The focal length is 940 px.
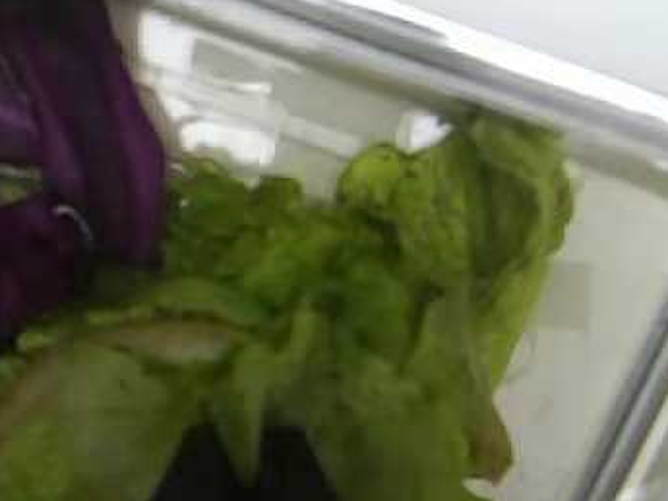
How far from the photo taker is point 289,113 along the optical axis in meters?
0.152

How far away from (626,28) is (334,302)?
64mm

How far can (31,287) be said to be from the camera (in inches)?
5.39

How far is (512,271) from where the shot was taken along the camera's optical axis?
5.58 inches

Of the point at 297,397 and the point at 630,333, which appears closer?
the point at 297,397

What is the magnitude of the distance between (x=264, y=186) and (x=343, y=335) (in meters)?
0.026

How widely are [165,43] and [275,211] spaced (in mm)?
35

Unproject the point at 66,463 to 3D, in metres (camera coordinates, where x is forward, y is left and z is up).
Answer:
(0.140, 0.040, -0.032)

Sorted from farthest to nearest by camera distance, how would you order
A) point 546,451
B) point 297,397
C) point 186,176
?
point 546,451 → point 186,176 → point 297,397

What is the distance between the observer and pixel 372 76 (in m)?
0.150

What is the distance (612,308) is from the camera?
16.3 centimetres

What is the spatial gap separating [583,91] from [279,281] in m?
0.055

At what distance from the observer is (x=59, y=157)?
0.142 metres

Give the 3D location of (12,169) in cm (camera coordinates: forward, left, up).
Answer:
(14.5, 5.0, 1.3)

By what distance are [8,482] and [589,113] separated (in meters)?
0.106

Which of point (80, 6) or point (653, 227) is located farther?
point (653, 227)

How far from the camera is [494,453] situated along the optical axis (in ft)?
0.458

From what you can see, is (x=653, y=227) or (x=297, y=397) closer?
(x=297, y=397)

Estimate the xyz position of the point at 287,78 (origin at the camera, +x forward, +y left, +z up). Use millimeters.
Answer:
(151, 7, 28)

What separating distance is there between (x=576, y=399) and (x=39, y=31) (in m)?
0.107

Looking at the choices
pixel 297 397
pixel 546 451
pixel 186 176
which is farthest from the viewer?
pixel 546 451

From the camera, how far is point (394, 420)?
129mm

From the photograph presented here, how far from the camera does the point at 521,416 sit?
0.168 metres
